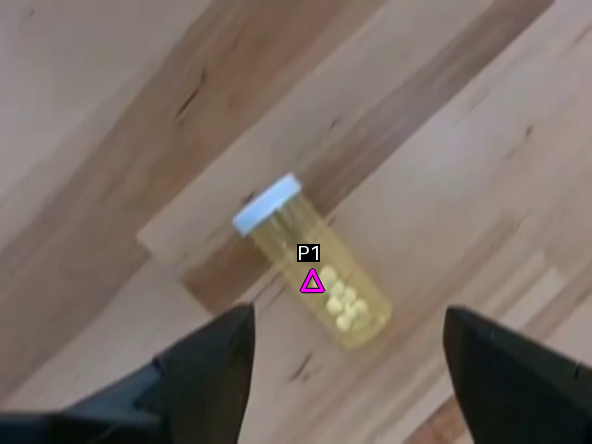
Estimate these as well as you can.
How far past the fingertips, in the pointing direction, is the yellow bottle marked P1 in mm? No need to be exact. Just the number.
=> 59
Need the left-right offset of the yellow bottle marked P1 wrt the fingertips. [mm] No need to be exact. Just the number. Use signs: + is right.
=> -12
